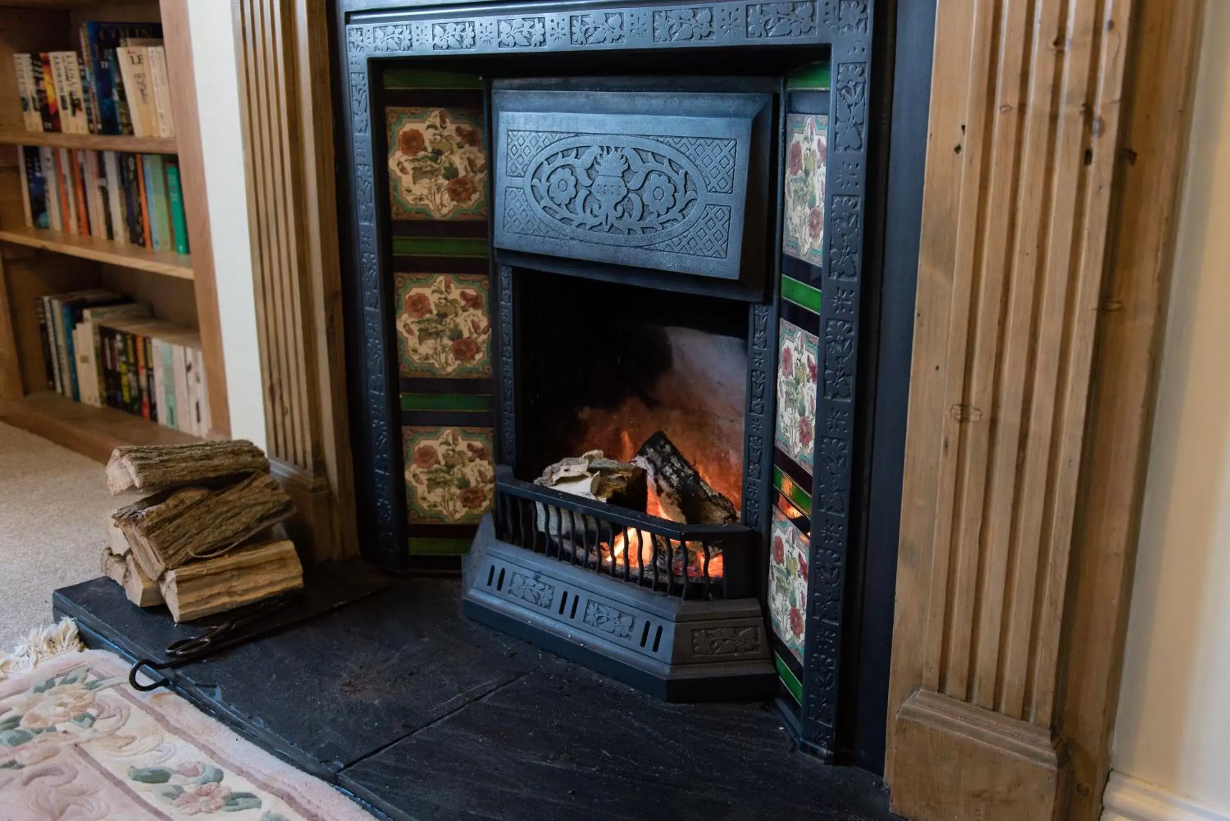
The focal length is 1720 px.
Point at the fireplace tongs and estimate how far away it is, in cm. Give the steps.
Location: (213, 641)
Edge pixels: (128, 682), (300, 596)
Apparent size = sqrt((300 - 128)^2 + (682 - 596)^2) = 192 px
Physical size ≈ 26.9 cm
Distance = focal length * physical size / apparent size = 1720 * 26.9 / 192 = 241.0 cm
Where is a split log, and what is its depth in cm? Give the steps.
Location: (201, 521)
Edge pixels: (128, 541), (289, 498)
Apparent size = sqrt((289 - 128)^2 + (541 - 498)^2) = 167 px
Physical size ≈ 23.8 cm
Distance = focal length * physical size / apparent size = 1720 * 23.8 / 167 = 245.1 cm
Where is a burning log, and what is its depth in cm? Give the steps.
Location: (591, 486)
Edge pixels: (535, 504), (643, 473)
Apparent size = sqrt((643 - 535)^2 + (504 - 473)^2) = 112 px
Physical size ≈ 15.9 cm
Distance = focal length * physical size / apparent size = 1720 * 15.9 / 112 = 244.2 cm
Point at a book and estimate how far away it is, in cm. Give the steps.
Location: (106, 64)
Edge pixels: (101, 133), (115, 22)
Apparent size = sqrt((115 - 101)^2 + (133 - 22)^2) = 112 px
Physical size ≈ 20.1 cm
Distance = focal length * physical size / apparent size = 1720 * 20.1 / 112 = 308.7 cm
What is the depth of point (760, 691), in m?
2.243
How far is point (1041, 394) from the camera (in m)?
1.852
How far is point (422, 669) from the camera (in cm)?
232.8
